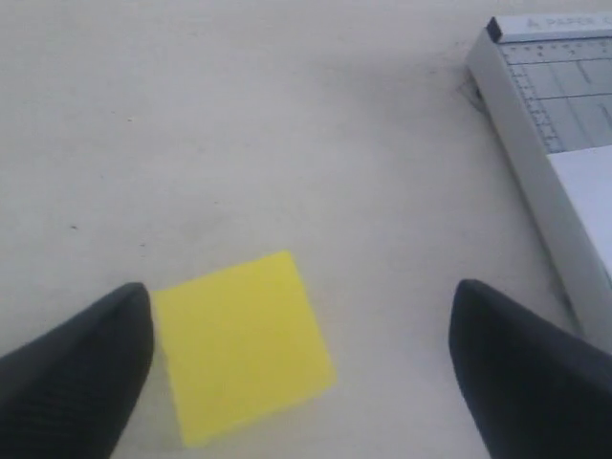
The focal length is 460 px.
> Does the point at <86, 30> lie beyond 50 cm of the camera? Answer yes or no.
no
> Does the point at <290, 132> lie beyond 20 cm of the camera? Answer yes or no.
yes
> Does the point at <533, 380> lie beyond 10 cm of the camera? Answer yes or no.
no
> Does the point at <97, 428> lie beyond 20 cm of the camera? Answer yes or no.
no
